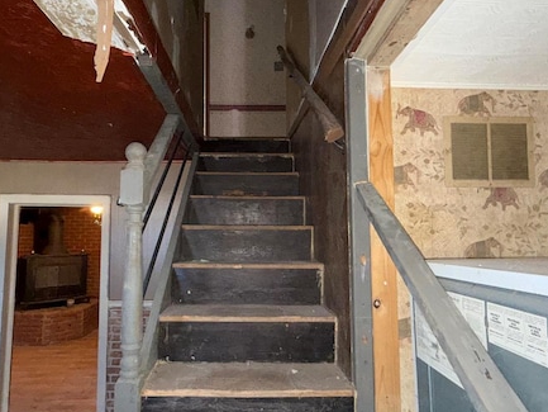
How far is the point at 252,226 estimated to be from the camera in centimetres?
217

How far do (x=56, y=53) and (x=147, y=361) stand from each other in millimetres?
1270

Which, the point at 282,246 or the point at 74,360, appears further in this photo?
the point at 74,360

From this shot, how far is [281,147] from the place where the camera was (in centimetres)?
327

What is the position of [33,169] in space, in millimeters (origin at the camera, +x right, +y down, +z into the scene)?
(-2174, -329, 3132)

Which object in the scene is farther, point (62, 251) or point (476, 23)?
point (62, 251)

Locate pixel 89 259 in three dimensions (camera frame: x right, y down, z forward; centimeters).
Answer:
(-406, 117, 762)

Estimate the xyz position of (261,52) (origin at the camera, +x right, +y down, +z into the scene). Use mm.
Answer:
(-179, -1975, 4714)

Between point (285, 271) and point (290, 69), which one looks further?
point (290, 69)

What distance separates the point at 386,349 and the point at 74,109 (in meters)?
1.97

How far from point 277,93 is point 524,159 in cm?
338

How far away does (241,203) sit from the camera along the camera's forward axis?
7.93 feet

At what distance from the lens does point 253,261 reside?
2121 millimetres

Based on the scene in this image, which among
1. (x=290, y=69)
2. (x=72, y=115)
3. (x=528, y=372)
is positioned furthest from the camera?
(x=290, y=69)

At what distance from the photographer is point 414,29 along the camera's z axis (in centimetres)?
120

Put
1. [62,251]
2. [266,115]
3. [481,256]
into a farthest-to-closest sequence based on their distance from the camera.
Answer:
[62,251]
[266,115]
[481,256]

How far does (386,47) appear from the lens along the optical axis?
4.31 feet

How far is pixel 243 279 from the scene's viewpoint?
75.2 inches

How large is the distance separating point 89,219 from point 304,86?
746cm

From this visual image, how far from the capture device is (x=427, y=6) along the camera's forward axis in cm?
108

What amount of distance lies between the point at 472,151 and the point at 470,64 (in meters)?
0.39

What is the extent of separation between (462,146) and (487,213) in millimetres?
324

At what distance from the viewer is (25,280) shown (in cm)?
613
